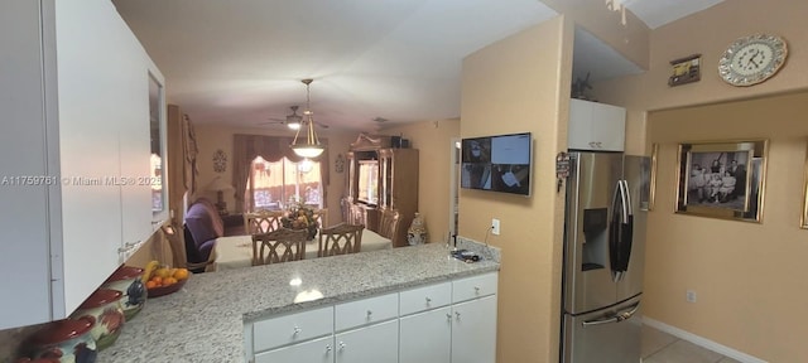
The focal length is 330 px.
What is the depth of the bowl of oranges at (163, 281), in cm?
169.9
